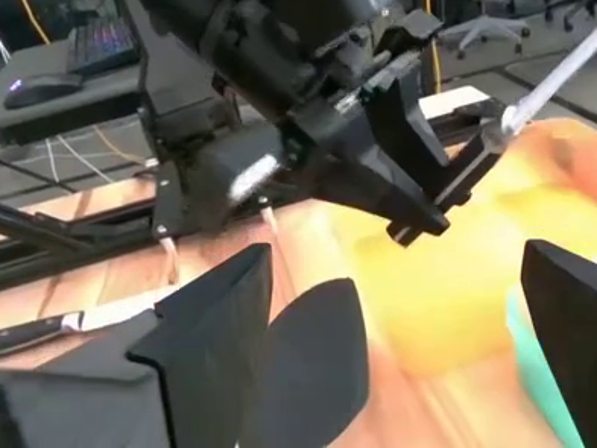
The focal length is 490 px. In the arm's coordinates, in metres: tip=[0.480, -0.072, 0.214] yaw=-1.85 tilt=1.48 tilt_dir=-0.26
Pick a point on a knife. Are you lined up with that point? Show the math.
Knife: pixel (9, 340)
Where the gripper would land if lowered vertically: below the image
Gap right in the image ≈ -0.347 m
Gap up in the image ≈ 0.220 m
Image right, in the arm's axes = (cos(yaw), sin(yaw)) = (cos(-1.85), sin(-1.85)) = (-0.276, -0.961)
Image up, in the arm's axes = (-sin(yaw), cos(yaw)) = (0.961, -0.276)
Move = gap right · image right + gap up · image up = -0.347 · (-0.276, -0.961) + 0.220 · (0.961, -0.276) = (0.307, 0.273) m
Goal = tip + move = (0.480, -0.072) + (0.307, 0.273) = (0.787, 0.201) m
Distance to move = √(0.307² + 0.273²) = 0.411 m
Lined up (within 0.02 m)? 0.411 ≥ 0.02, so no
